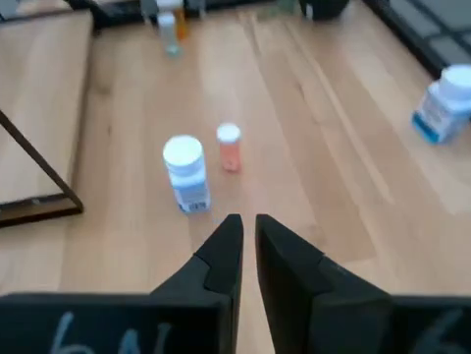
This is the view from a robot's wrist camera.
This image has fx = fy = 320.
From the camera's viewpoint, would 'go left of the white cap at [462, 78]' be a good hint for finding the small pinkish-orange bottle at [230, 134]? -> Yes.
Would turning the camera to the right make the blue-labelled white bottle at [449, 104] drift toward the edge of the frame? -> No.
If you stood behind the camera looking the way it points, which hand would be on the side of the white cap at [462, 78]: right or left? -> Right.
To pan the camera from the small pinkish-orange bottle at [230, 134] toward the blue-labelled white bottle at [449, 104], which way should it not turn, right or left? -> Left.
